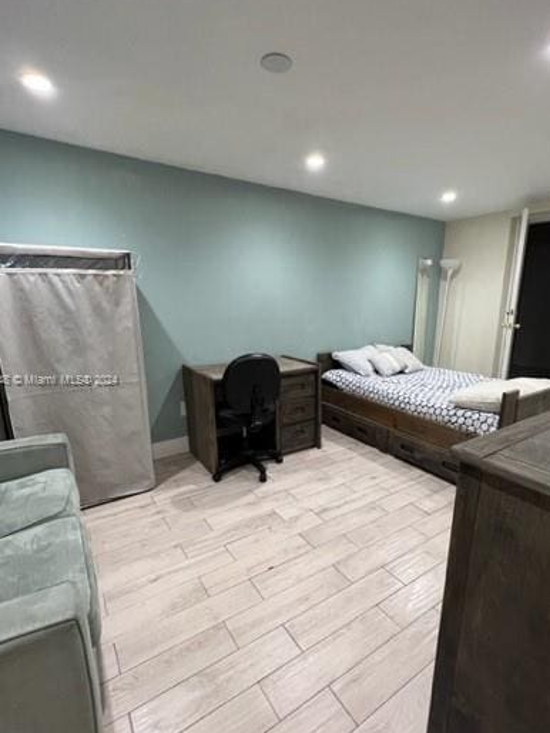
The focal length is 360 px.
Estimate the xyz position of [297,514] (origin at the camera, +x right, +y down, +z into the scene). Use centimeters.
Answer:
(15, 97, 232)

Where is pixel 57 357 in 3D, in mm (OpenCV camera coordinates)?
(-1301, -47, 2272)

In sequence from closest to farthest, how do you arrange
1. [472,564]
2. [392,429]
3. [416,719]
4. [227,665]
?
[472,564] < [416,719] < [227,665] < [392,429]

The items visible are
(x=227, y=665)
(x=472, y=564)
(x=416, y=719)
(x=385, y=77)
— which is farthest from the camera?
(x=385, y=77)

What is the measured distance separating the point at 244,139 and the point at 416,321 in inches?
127

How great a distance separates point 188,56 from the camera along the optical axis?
1631mm

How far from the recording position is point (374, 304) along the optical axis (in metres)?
4.31

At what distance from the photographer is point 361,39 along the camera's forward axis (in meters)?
1.46

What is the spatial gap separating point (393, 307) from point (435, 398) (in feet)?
6.20

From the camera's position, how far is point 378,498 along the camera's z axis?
2.47 m

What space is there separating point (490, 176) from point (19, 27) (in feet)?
10.3

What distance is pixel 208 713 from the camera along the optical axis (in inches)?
47.8

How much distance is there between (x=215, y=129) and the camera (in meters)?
2.27

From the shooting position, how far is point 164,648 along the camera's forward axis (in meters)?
1.46

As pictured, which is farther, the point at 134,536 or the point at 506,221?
the point at 506,221

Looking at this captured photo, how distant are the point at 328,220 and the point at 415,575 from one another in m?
3.28

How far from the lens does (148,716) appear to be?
122cm

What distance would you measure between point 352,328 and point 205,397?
2.13m

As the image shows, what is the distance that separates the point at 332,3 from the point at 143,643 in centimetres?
253

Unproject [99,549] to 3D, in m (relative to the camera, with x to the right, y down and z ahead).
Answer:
(-0.98, 1.03, 2.05)

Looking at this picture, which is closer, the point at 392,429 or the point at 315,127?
the point at 315,127

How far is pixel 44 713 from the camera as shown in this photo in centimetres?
89

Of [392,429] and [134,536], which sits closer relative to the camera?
[134,536]
